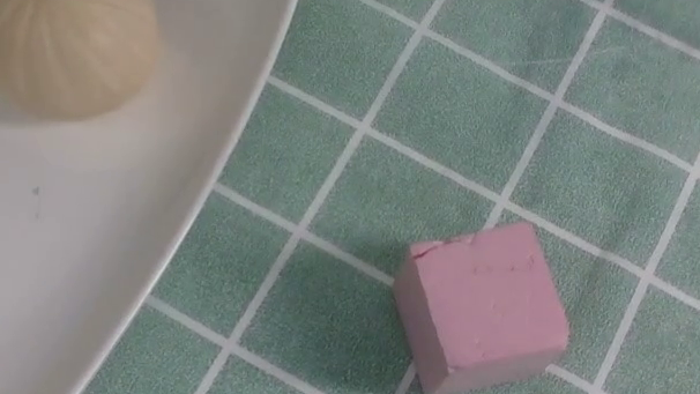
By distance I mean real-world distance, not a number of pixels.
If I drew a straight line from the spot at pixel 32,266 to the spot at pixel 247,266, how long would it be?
0.060 metres.

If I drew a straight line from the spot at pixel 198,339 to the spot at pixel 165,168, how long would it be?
0.051 metres.

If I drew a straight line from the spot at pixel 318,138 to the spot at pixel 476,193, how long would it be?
0.051 metres.

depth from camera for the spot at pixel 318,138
0.321 metres.

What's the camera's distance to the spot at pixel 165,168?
0.304 metres.

